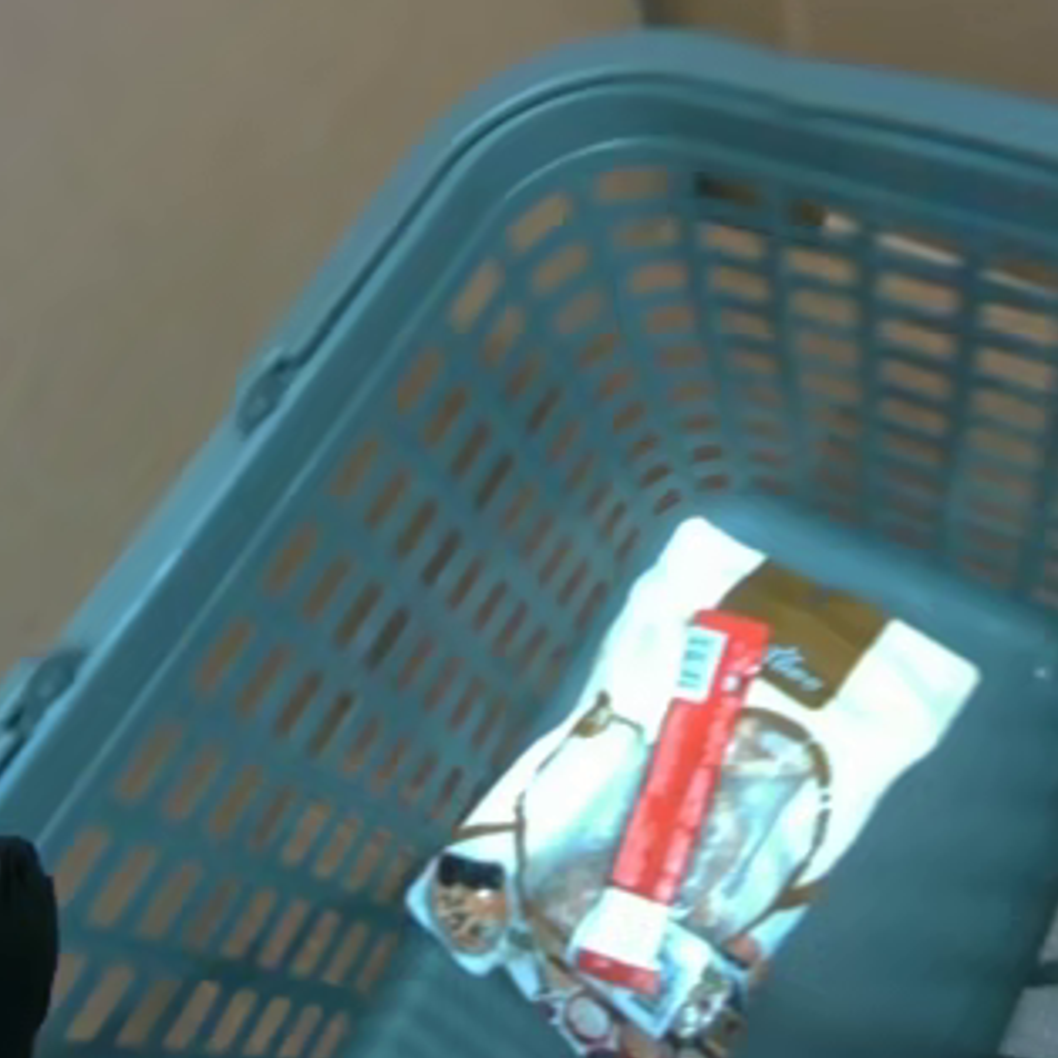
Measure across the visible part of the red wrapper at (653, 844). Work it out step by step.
Real size ~ 15.6 cm
Edges: (611, 981), (726, 615)
Apparent size = sqrt((726 - 611)**2 + (981 - 615)**2) = 384 px
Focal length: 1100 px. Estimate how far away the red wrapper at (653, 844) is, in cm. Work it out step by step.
Distance from the camera = focal length * real size / apparent size = 1100 * 15.6 / 384 = 44.7 cm
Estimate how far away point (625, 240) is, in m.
0.39
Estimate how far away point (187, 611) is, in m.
0.32
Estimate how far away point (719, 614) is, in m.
0.48
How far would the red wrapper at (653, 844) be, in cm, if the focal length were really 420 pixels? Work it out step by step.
Distance from the camera = focal length * real size / apparent size = 420 * 15.6 / 384 = 17.1 cm
